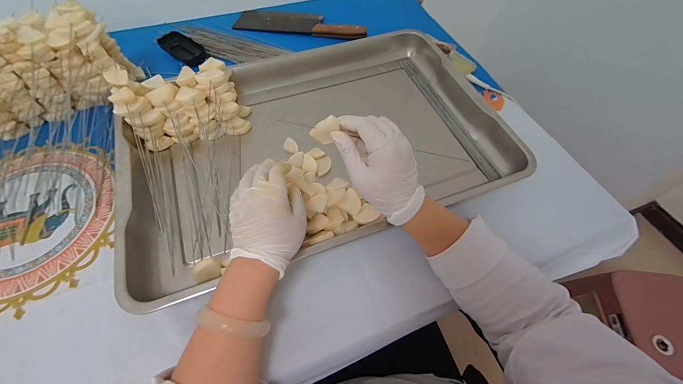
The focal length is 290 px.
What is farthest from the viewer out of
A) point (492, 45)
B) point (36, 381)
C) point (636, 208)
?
point (636, 208)

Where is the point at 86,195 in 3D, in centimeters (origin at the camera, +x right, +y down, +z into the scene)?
(-39.0, 0.6, 44.6)

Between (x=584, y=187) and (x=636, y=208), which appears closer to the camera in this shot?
(x=584, y=187)

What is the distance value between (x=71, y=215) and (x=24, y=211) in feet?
0.221

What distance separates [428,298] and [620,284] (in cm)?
75.2

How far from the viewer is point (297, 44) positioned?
0.662 m

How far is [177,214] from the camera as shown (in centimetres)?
42.9

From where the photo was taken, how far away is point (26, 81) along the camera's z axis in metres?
0.462

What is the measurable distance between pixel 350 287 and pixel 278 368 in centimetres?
12.5

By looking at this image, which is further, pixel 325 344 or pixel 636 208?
pixel 636 208

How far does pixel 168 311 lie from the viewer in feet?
1.184

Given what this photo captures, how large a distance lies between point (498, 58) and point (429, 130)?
0.510 m

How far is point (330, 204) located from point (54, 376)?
371mm

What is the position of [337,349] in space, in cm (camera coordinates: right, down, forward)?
(-0.4, 19.4, 36.0)

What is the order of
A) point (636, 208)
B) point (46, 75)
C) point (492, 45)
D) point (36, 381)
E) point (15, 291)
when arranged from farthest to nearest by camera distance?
point (636, 208) > point (492, 45) > point (46, 75) > point (15, 291) > point (36, 381)

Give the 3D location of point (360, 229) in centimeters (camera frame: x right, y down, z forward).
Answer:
(2.5, 4.9, 38.9)

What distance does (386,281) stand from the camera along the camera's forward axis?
1.276 ft

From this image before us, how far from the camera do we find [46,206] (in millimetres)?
431

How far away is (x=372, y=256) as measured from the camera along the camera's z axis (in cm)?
40.3

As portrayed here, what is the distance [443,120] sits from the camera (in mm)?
544

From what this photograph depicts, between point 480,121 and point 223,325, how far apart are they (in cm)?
48.6

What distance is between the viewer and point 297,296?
375 mm

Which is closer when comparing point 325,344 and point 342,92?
point 325,344
